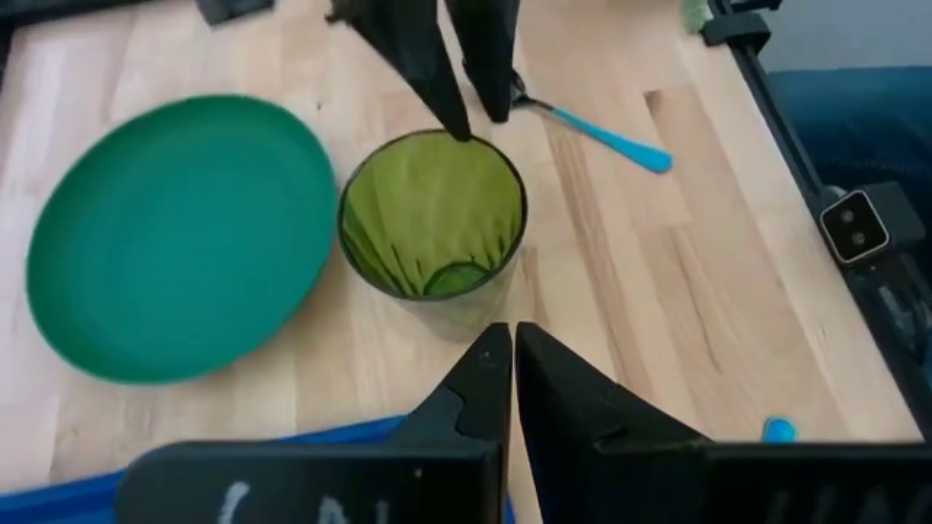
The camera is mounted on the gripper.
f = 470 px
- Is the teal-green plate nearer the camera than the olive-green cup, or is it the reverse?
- The olive-green cup.
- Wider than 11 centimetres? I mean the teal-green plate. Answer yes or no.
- Yes.
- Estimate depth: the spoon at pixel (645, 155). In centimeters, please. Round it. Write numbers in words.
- Thirty-nine centimetres.
